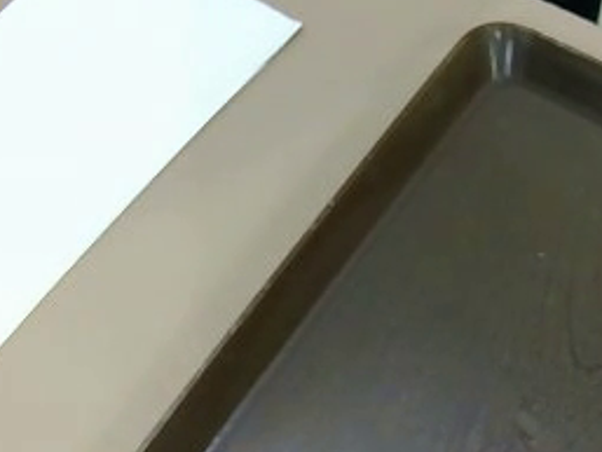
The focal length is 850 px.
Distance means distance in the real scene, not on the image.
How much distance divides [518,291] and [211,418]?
0.555 feet

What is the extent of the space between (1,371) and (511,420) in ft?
0.940

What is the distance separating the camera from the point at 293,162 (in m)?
0.491

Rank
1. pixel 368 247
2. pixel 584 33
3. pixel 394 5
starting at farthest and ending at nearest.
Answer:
1. pixel 394 5
2. pixel 584 33
3. pixel 368 247

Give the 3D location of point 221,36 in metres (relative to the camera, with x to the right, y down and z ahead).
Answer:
(-0.053, -0.124, 0.545)

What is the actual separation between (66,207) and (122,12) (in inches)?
6.02

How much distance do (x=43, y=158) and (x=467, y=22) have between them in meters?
0.282

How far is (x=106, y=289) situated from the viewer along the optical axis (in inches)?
18.80

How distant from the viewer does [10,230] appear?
50.9cm

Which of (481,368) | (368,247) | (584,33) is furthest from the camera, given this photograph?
(584,33)

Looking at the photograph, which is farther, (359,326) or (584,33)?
(584,33)

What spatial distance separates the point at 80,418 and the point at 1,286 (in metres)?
0.103

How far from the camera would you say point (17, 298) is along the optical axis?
48.6 centimetres

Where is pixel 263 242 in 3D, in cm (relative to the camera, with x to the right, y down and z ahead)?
(-2.1, 0.9, 47.2)

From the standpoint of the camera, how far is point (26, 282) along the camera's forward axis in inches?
19.30

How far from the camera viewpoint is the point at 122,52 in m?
0.556

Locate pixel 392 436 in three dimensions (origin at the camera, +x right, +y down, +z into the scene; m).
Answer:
(0.044, 0.103, 0.402)

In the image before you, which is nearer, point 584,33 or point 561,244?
point 561,244

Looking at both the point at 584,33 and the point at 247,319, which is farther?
the point at 584,33

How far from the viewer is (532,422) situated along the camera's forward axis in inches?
15.43

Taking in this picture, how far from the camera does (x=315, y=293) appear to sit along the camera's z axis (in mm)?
439

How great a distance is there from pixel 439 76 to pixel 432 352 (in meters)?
0.155

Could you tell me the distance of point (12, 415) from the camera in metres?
0.453
